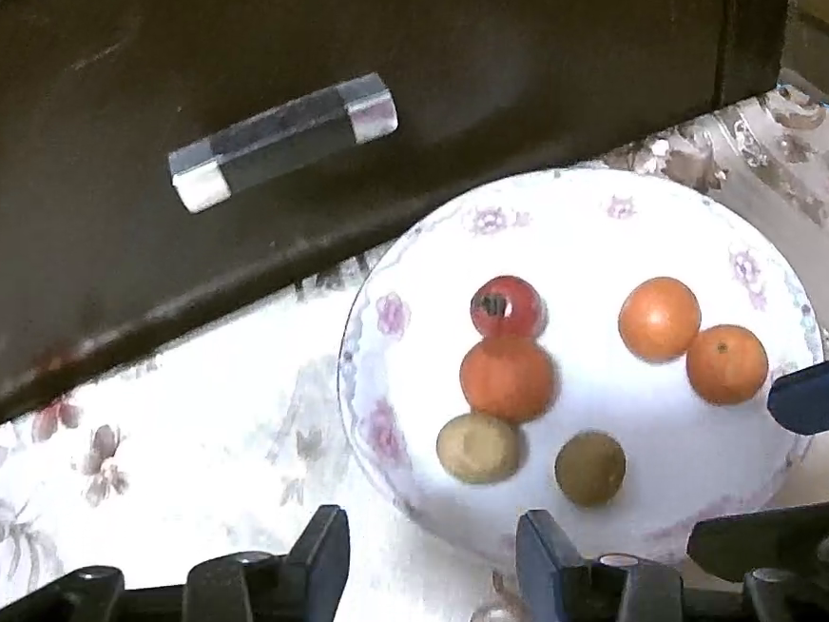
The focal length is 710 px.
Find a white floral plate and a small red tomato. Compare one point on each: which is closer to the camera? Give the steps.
White floral plate: pixel (580, 233), depth: about 30.8 cm
Small red tomato: pixel (507, 306), depth: about 27.2 cm
Compare the depths: 27.2 < 30.8
Answer: small red tomato
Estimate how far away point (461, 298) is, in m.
0.304
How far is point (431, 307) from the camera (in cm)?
30.0
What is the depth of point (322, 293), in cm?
32.2
